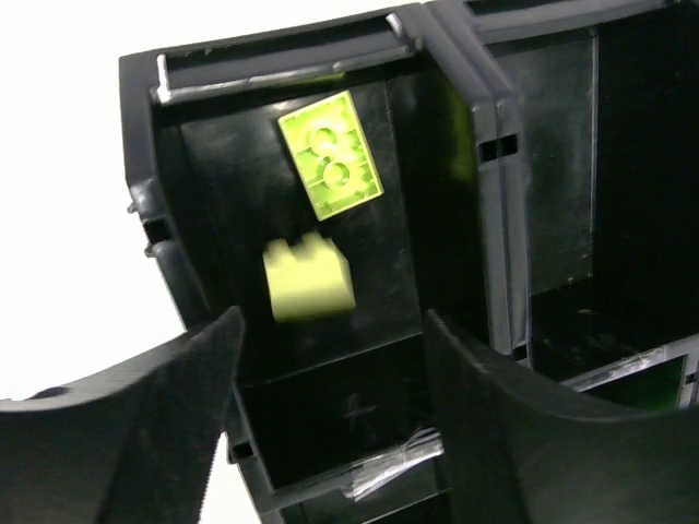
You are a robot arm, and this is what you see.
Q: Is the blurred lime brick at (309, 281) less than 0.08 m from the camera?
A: No
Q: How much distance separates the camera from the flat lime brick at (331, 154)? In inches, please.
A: Close to 7.3 in.
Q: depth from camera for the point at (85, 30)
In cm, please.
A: About 16.9 cm.
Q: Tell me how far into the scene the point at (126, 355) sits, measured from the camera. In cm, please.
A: I'd say 22.2 cm.
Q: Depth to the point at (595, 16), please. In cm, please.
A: The depth is 17.7 cm.
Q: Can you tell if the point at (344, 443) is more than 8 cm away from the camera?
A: Yes
